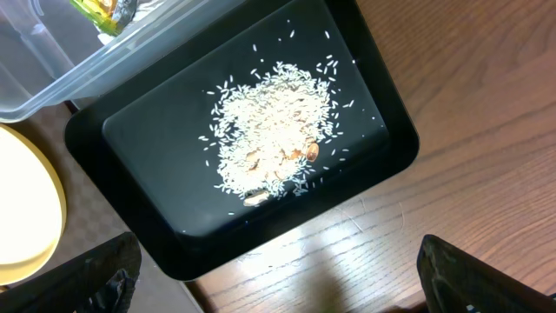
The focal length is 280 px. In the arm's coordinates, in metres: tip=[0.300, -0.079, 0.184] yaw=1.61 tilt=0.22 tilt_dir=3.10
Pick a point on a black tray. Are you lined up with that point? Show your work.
Black tray: pixel (135, 147)
Where the gripper would land: (273, 151)
Error right in the picture ≈ -0.138 m
Error up in the picture ≈ 0.003 m
Picture right, in the arm's axes = (cos(yaw), sin(yaw)) = (cos(1.61), sin(1.61)) = (-0.039, 0.999)
Picture up, in the arm's axes = (-sin(yaw), cos(yaw)) = (-0.999, -0.039)
Move = error right · picture right + error up · picture up = -0.138 · (-0.039, 0.999) + 0.003 · (-0.999, -0.039) = (0.002, -0.138) m
Target = tip + move = (0.300, -0.079) + (0.002, -0.138) = (0.302, -0.217) m
Length of the move = √(0.002² + (-0.138)²) = 0.138 m
Lined up (within 0.02 m)? 0.138 ≥ 0.02, so no
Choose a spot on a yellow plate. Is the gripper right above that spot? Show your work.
Yellow plate: pixel (31, 190)
Where the gripper would land: (273, 151)
Error right in the picture ≈ -0.253 m
Error up in the picture ≈ -0.043 m
Picture right, in the arm's axes = (cos(yaw), sin(yaw)) = (cos(1.61), sin(1.61)) = (-0.039, 0.999)
Picture up, in the arm's axes = (-sin(yaw), cos(yaw)) = (-0.999, -0.039)
Move = error right · picture right + error up · picture up = -0.253 · (-0.039, 0.999) + (-0.043) · (-0.999, -0.039) = (0.053, -0.251) m
Target = tip + move = (0.300, -0.079) + (0.053, -0.251) = (0.353, -0.330) m
Length of the move = √(0.053² + (-0.251)²) = 0.257 m
Lined up (within 0.02 m)? 0.257 ≥ 0.02, so no
